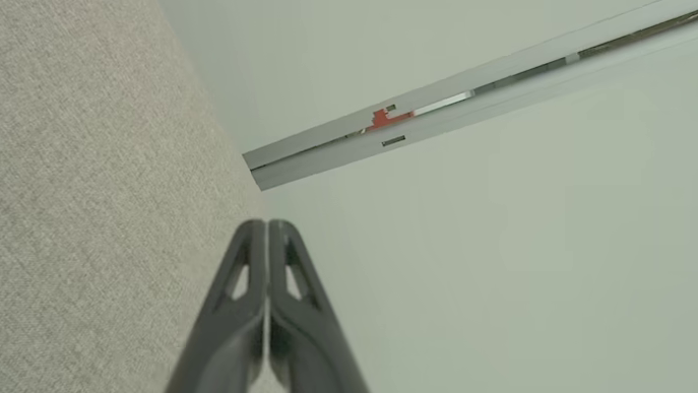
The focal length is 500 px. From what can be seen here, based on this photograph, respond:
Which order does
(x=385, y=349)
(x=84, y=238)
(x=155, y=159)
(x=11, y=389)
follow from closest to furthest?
(x=11, y=389), (x=84, y=238), (x=155, y=159), (x=385, y=349)

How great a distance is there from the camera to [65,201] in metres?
0.20

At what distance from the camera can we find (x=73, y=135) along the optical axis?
221 mm

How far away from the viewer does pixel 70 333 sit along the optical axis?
0.18 m

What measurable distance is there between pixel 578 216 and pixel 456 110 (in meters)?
0.27

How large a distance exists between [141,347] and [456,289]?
772 mm

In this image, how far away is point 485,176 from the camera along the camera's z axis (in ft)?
2.69

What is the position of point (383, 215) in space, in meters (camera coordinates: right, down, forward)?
(0.056, 0.032, 0.856)

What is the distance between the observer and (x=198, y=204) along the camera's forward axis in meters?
0.32

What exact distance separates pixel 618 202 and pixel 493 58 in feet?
1.04

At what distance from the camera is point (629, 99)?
0.77 m

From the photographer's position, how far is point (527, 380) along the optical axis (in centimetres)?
105.0

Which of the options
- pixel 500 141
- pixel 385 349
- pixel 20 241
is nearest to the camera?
pixel 20 241

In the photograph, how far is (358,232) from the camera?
2.861 feet

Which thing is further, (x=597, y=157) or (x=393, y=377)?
(x=393, y=377)

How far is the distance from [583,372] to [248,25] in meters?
0.90

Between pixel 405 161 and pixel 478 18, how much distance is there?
22.4cm

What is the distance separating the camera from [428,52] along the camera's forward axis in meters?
0.72

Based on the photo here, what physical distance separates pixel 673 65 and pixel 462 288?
0.45 metres

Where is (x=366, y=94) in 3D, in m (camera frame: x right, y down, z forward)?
(0.024, -0.150, 0.751)

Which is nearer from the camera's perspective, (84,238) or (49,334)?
(49,334)

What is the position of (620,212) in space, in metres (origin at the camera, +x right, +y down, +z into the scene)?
(0.416, 0.026, 0.857)

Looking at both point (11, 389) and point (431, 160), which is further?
point (431, 160)
